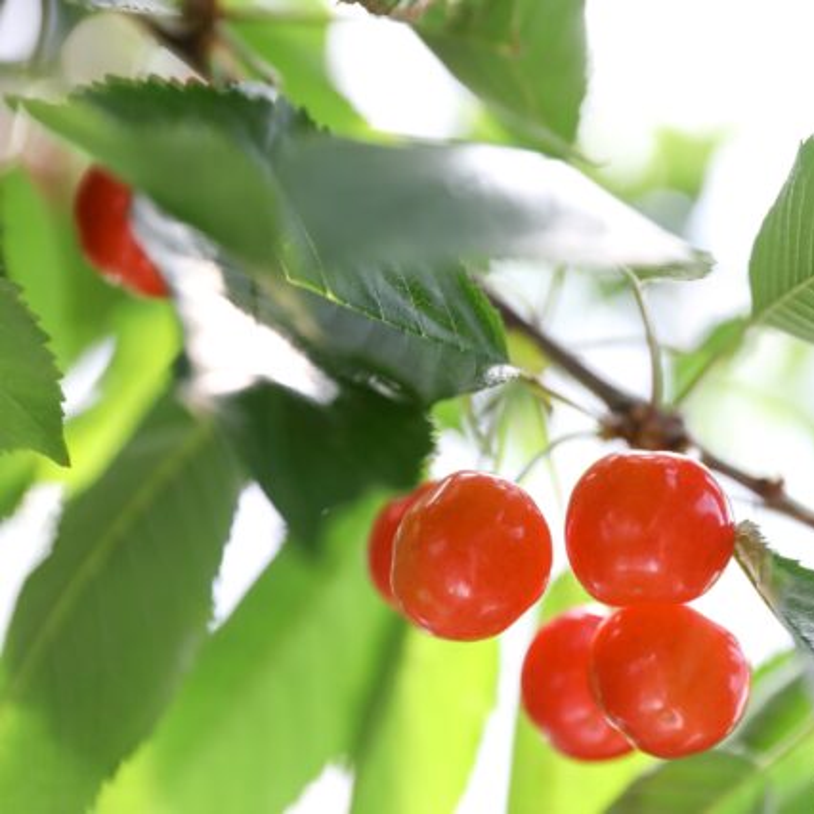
The z-distance from the camera to the brown branch located at (763, 488) is 321 mm.
Given the surface at (362, 203) and the red cherry located at (471, 556), the farther one from the lens is the red cherry located at (471, 556).
The cluster of cherries located at (618, 564) is at a depth of 280 mm.
Of the two, the surface at (457, 226) and the surface at (654, 507), the farther is the surface at (654, 507).
The distance between the lens and the surface at (44, 180) is 410 mm.
From the brown branch located at (763, 488) to the surface at (362, 203) it is 129 mm.
The distance of the cluster of cherries located at (618, 564) from the red cherry located at (471, 556) is about 20 mm.
